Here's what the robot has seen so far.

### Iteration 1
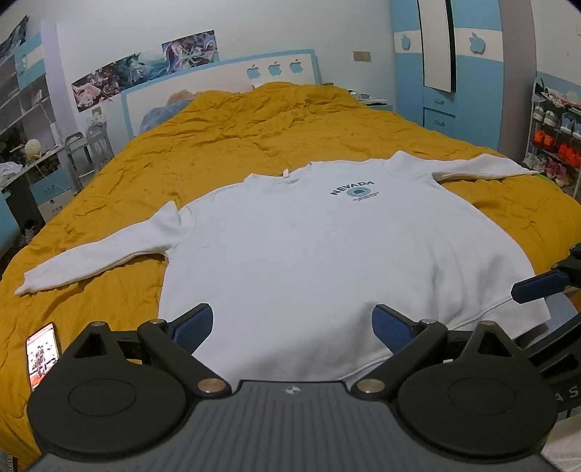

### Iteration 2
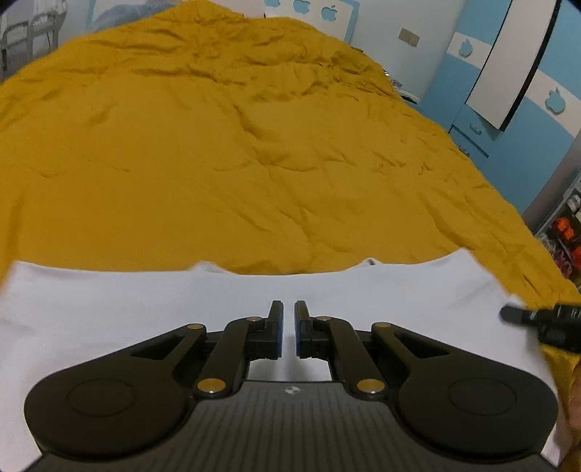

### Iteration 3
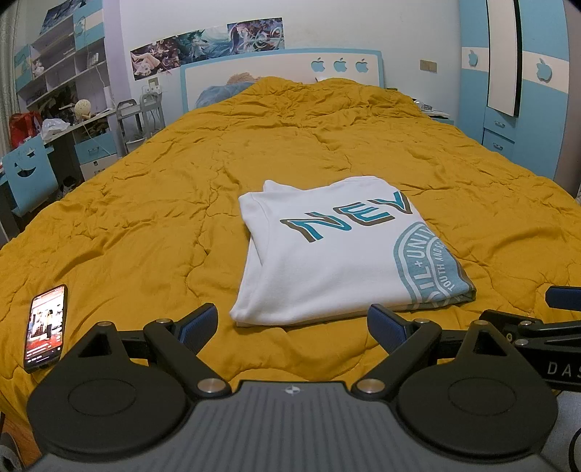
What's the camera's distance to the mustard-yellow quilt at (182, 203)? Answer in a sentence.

The distance from the camera to the mustard-yellow quilt at (182, 203) is 0.525 meters.

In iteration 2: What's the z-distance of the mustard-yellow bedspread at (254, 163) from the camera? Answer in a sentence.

The mustard-yellow bedspread at (254, 163) appears at a camera distance of 0.323 meters.

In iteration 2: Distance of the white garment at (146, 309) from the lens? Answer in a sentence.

The camera depth at the white garment at (146, 309) is 0.162 meters.

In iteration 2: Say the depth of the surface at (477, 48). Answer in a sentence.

The surface at (477, 48) has a depth from the camera of 1.097 meters.

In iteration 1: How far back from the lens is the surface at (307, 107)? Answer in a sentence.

The camera is separated from the surface at (307, 107) by 1.459 meters.

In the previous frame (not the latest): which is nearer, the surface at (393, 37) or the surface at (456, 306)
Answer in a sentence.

The nearer to the camera, of the surface at (393, 37) and the surface at (456, 306), is the surface at (456, 306).

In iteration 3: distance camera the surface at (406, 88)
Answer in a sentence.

From where the picture was taken, the surface at (406, 88) is about 1.800 meters away.

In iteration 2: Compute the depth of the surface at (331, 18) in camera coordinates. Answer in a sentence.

The surface at (331, 18) appears at a camera distance of 1.168 meters.

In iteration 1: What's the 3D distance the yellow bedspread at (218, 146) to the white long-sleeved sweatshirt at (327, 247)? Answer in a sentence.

The straight-line distance between the yellow bedspread at (218, 146) and the white long-sleeved sweatshirt at (327, 247) is 0.879 meters.

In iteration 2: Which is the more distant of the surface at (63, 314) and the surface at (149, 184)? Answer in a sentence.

In terms of distance to the camera, between the surface at (63, 314) and the surface at (149, 184) the larger belongs to the surface at (149, 184).

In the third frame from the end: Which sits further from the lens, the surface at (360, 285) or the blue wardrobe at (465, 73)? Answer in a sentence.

Of the blue wardrobe at (465, 73) and the surface at (360, 285), the camera is farther from the blue wardrobe at (465, 73).

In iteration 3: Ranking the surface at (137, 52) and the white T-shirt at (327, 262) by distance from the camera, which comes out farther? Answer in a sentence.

Of the two, the surface at (137, 52) and the white T-shirt at (327, 262), the farther is the surface at (137, 52).

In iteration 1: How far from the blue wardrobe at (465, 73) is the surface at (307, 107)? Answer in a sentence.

The blue wardrobe at (465, 73) lies at a distance from the surface at (307, 107) of about 1.131 meters.

